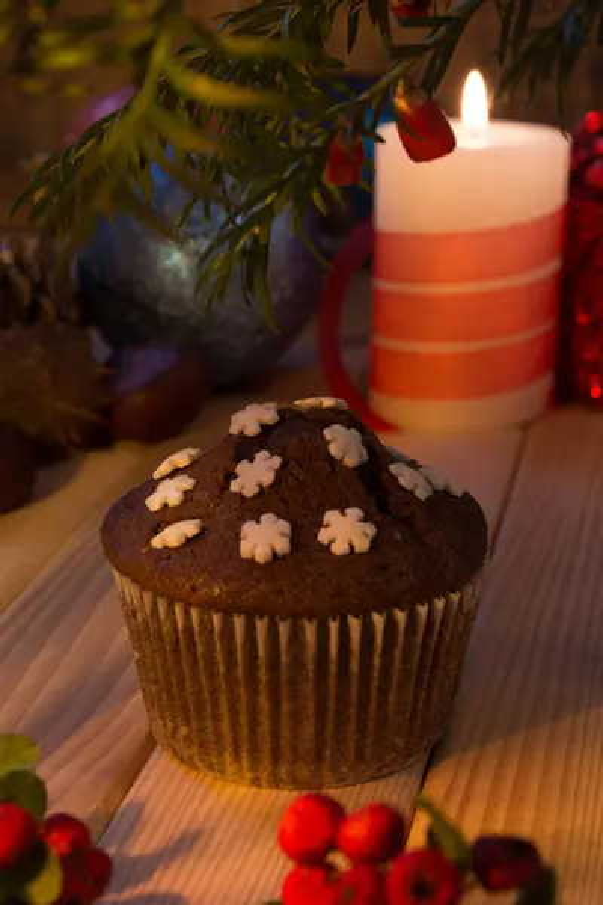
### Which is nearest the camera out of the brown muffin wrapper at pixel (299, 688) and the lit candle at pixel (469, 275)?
The brown muffin wrapper.

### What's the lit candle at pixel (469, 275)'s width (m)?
Roughly 0.052 m.

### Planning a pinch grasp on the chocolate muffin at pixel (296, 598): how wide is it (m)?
Roughly 0.074 m.

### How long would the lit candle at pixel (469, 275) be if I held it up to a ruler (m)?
Roughly 0.102 m.

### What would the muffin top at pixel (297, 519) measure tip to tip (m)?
Roughly 0.073 m.

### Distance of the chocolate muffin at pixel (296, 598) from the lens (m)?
Roughly 0.327 m.

